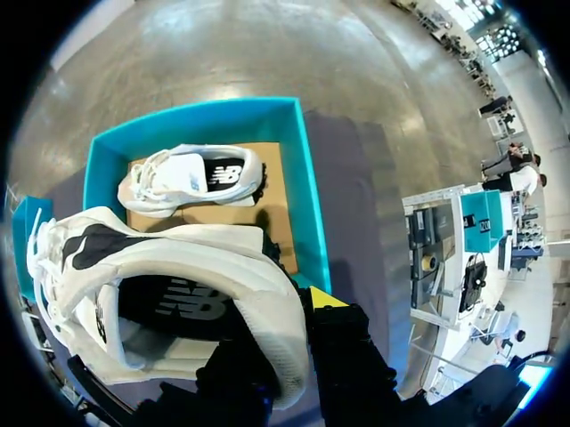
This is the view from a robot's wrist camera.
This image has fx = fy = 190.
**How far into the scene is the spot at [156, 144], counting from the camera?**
25.7cm

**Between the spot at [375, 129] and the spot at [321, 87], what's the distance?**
125.3cm

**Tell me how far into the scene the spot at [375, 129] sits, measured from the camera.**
46.2cm

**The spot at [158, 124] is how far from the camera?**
20.8cm

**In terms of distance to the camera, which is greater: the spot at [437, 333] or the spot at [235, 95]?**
the spot at [437, 333]

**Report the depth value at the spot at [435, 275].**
104.1cm

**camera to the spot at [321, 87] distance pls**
134.2cm

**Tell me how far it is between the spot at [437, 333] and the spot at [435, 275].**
146.0cm

